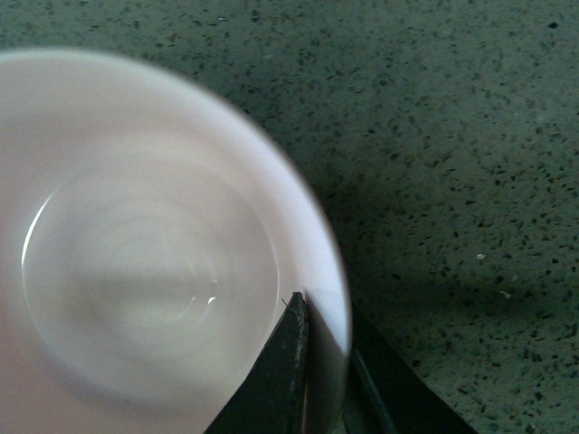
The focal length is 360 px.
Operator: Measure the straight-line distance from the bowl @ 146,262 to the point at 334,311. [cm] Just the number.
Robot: 7.0
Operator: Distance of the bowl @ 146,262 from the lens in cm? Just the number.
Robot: 12.1
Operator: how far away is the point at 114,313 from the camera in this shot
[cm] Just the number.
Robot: 12.3
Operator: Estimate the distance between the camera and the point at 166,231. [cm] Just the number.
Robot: 12.0
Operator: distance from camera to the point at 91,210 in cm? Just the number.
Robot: 12.2
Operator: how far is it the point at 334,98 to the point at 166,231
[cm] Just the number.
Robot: 7.5
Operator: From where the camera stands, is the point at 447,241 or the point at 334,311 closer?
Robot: point at 334,311
